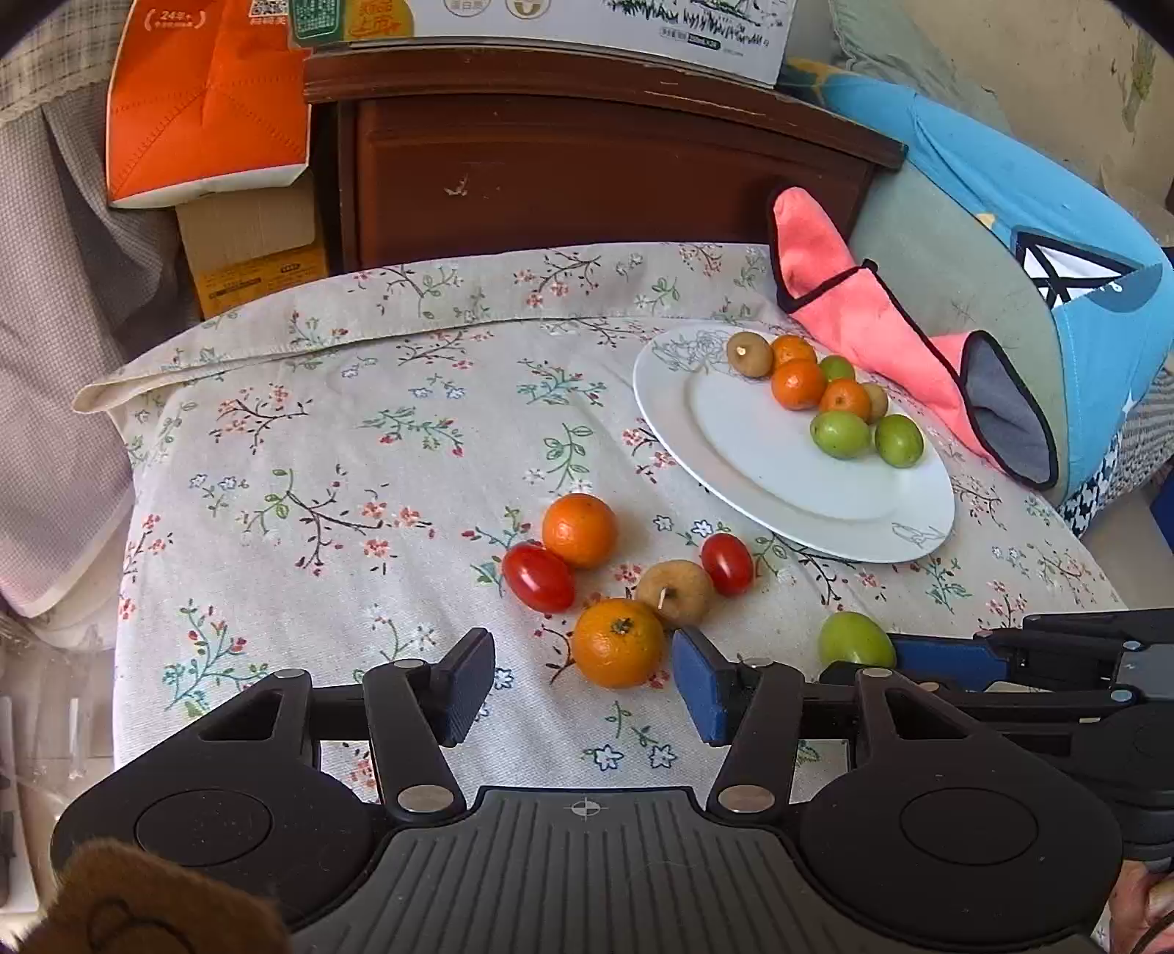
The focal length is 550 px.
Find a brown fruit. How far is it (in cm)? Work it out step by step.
Pixel: (673, 591)
Edge pixels: (650, 566), (706, 616)
Apparent size = √((706 − 650)² + (616 − 566)²) = 75 px
Real size ≈ 2.8 cm
Distance from the camera = focal length × real size ÷ apparent size = 550 × 2.8 ÷ 75 = 20.5 cm
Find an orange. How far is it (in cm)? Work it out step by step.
Pixel: (618, 643)
Edge pixels: (619, 599), (619, 688)
Apparent size = 688 − 599 = 89 px
Real size ≈ 3.1 cm
Distance from the camera = focal length × real size ÷ apparent size = 550 × 3.1 ÷ 89 = 19.2 cm
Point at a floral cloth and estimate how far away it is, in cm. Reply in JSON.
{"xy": [353, 456], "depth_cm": 23.9}
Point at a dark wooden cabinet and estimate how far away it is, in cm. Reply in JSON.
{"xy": [588, 169], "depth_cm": 32.2}
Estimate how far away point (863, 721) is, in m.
0.076
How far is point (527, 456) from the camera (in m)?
0.257
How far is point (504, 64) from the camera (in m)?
0.233
